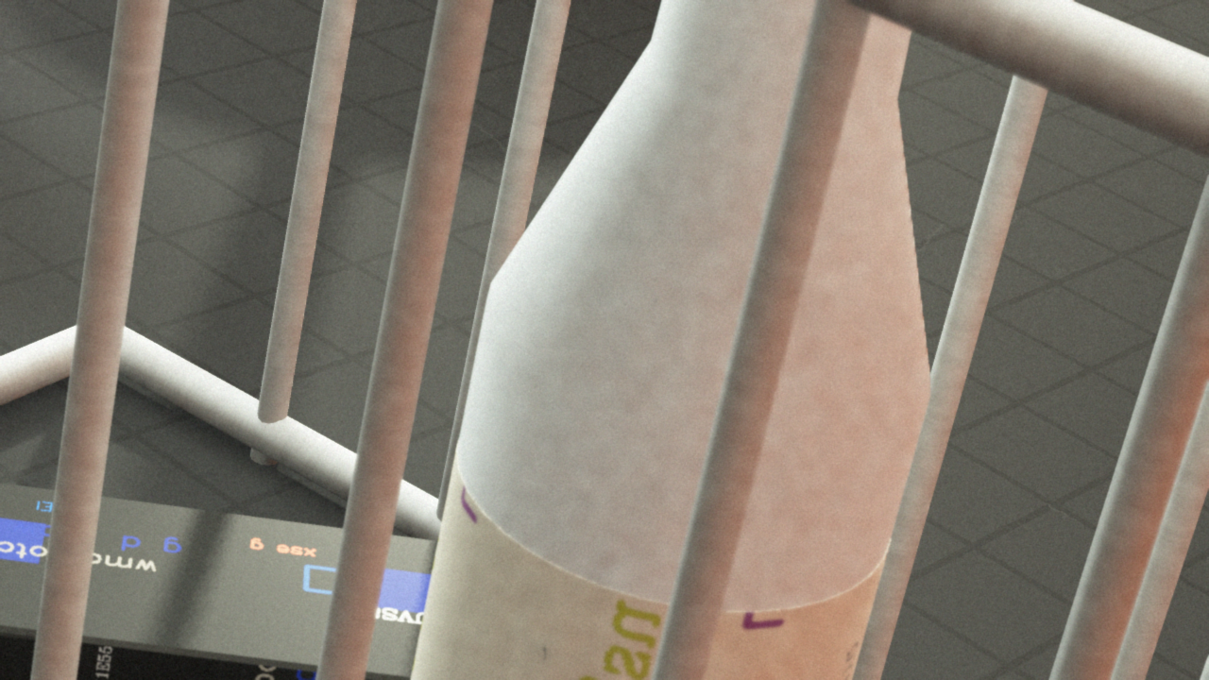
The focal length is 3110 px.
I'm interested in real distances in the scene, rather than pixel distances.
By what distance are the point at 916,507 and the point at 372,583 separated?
0.578 ft

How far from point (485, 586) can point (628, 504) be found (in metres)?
0.029

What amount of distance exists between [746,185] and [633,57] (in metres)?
0.474

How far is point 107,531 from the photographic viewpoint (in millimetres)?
526

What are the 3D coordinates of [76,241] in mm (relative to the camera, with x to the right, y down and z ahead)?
(-118, -22, 695)

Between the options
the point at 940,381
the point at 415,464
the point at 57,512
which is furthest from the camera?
the point at 415,464

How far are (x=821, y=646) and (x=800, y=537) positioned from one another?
21mm

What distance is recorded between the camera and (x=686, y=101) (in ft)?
1.254

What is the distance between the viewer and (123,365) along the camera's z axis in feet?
2.097

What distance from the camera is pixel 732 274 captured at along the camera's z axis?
1.252 feet

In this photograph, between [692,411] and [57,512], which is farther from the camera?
[57,512]

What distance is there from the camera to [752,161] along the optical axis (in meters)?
0.380

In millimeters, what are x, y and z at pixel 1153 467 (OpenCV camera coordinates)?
(56, 13, 314)

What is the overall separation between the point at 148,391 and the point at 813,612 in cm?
27.1

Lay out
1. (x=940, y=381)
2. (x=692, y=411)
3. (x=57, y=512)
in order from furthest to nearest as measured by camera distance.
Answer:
1. (x=940, y=381)
2. (x=57, y=512)
3. (x=692, y=411)

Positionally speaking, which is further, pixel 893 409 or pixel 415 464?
pixel 415 464

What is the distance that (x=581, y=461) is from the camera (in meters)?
0.391

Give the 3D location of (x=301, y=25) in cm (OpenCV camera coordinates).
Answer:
(-8.0, -8.3, 82.5)

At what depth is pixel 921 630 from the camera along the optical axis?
621 mm

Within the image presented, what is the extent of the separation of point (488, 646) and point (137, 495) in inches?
8.38

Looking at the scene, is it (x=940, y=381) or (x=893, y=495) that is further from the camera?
(x=940, y=381)

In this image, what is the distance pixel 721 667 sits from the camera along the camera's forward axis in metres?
0.401

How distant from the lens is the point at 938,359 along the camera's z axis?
0.528 metres
